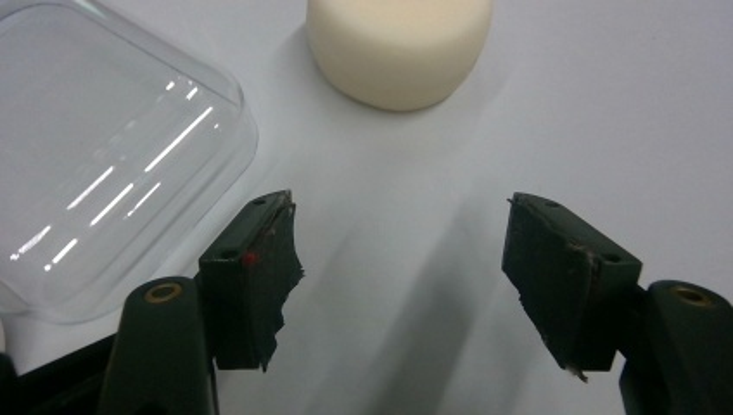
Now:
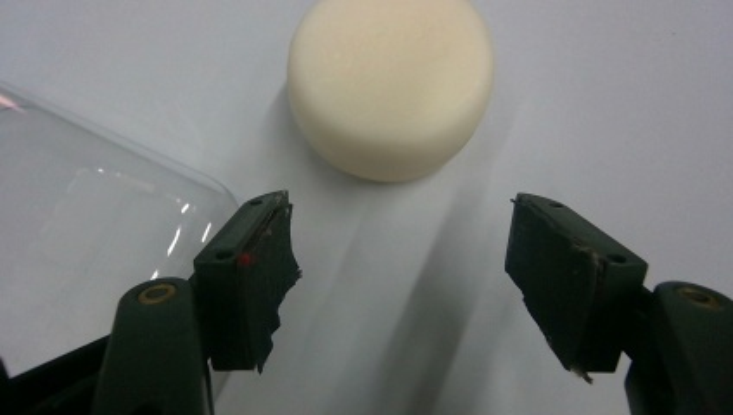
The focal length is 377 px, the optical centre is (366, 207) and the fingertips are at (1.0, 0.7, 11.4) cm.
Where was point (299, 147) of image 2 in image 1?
[310, 73]
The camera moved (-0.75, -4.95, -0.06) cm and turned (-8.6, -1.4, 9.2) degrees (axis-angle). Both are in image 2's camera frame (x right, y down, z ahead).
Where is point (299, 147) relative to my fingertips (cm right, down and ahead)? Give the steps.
Match in image 1: (310, 73)
Lens distortion: small
With the camera's turn undone = (310, 73) rotated by (8.6, 1.4, -9.2) degrees = (289, 17)
Disparity in y = 17 − 147 = -130 px
Pixels from centre = 17 − 207 = -190 px
Depth = (focal length × move down − pixels from centre × move ahead) / disparity = (377 × (-4.95) − (-190) × (-0.06)) / (-130) = (-1866.15 − 11.4) / (-130) = -1877.55 / (-130) = 14.4 cm
Right of the camera = (x − centre x) × depth / focal length = (299 − 366) × 14.4 / 377 = -2.6 cm
Down from the camera = (y − centre y) × depth / focal length = (147 − 207) × 14.4 / 377 = -2.3 cm
From the fingertips = (right, down, depth) − fingertips = (-2.6, -2.3, 14.4) − (1.0, 0.7, 11.4) = (-3.6, -3.0, 3.0) cm
Between the fingers? no
